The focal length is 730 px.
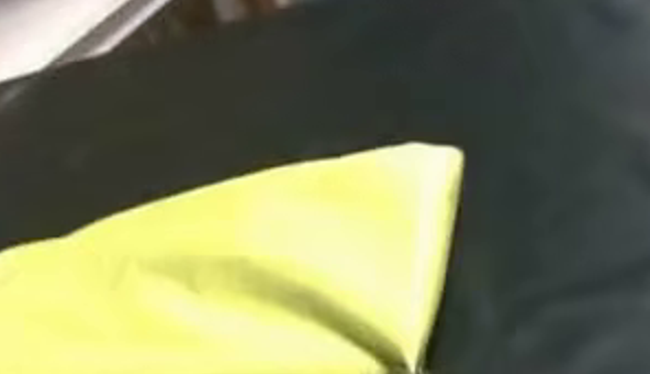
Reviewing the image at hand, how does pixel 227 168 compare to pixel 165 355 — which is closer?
pixel 165 355

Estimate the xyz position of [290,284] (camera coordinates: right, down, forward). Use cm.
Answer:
(-1.1, 3.4, 25.6)

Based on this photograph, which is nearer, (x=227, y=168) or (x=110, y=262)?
(x=110, y=262)

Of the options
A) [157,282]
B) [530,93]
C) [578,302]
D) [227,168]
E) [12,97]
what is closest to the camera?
[578,302]

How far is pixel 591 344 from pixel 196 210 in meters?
0.174

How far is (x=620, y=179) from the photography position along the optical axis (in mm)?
277

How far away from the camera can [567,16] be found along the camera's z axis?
0.407 m

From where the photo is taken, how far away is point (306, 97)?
46.7 cm

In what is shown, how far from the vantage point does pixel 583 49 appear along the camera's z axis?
371 mm

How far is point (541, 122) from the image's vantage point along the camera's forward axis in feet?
1.088

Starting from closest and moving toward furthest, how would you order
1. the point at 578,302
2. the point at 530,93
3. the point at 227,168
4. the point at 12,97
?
the point at 578,302, the point at 530,93, the point at 227,168, the point at 12,97

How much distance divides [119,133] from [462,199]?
0.327m

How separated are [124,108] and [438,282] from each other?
412mm

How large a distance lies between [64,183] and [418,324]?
0.346 metres

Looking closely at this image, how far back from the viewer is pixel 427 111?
1.271 ft

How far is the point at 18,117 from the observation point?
699 mm

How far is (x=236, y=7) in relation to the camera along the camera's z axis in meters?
1.321

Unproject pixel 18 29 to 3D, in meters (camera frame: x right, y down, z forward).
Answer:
(-0.453, -0.233, 1.126)

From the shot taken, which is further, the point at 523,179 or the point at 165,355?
the point at 523,179

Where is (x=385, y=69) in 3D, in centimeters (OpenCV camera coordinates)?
(3.8, -7.2, 45.2)

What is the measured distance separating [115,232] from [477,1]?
28.0 centimetres

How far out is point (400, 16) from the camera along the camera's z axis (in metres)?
0.510

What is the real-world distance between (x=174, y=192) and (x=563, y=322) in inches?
10.46
